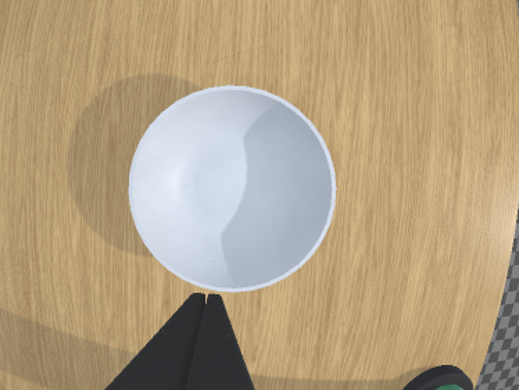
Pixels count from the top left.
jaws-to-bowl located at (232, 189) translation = Right by 0.4 centimetres; up by 1.5 centimetres; forward by 17.4 centimetres
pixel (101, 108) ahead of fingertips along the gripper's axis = 18.0 centimetres
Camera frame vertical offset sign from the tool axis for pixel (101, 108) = Up
